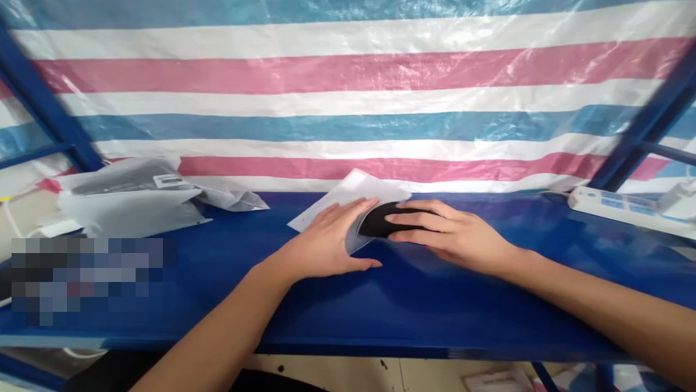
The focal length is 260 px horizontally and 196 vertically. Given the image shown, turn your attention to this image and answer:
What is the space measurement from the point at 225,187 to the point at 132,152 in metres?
0.313

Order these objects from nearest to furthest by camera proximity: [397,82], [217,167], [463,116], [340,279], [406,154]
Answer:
[340,279] → [397,82] → [463,116] → [406,154] → [217,167]

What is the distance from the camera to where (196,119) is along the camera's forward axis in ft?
1.774

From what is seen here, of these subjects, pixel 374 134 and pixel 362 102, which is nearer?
pixel 362 102

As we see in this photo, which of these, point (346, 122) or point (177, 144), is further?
point (177, 144)

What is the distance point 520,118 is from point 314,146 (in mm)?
410

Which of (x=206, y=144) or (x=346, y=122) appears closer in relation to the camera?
(x=346, y=122)

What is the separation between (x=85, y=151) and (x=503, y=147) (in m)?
0.880

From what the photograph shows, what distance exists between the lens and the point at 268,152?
599mm

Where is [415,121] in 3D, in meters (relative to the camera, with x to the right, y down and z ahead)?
(0.137, -0.201, 0.519)

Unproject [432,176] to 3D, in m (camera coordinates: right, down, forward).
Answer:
(0.193, -0.060, 0.590)

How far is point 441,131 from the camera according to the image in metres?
0.538

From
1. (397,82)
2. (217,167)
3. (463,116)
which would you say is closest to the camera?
(397,82)

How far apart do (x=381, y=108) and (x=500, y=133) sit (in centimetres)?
24.6

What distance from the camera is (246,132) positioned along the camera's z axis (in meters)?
0.558

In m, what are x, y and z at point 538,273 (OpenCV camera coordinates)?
(0.219, 0.118, 0.306)

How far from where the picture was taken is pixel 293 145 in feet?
1.895

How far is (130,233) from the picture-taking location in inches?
17.50

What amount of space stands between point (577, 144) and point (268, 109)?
0.652 metres

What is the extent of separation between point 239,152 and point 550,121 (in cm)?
64.5

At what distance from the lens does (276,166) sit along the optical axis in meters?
0.632

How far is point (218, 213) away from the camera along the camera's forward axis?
20.90 inches

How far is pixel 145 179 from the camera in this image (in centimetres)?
46.6
